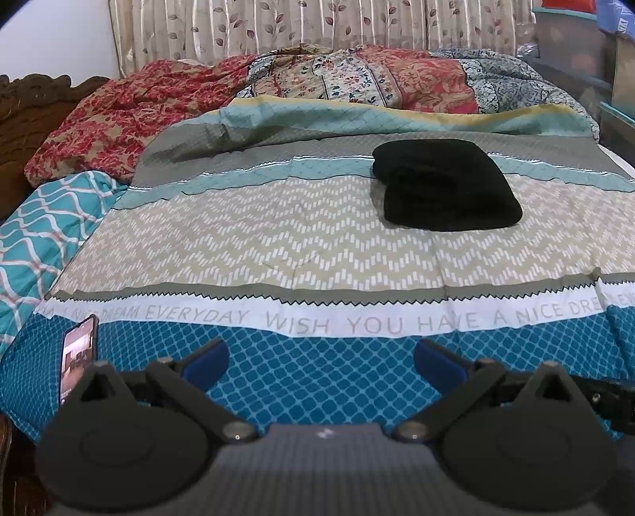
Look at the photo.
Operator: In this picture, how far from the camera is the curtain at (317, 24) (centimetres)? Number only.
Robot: 95.3
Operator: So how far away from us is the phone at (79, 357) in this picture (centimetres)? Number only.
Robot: 27.7
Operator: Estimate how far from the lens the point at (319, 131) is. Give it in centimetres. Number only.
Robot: 63.8
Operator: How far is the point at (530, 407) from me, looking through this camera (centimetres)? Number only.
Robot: 5.8
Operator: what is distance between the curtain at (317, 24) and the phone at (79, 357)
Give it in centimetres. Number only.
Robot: 140.8
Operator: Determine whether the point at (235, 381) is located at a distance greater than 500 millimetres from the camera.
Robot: No
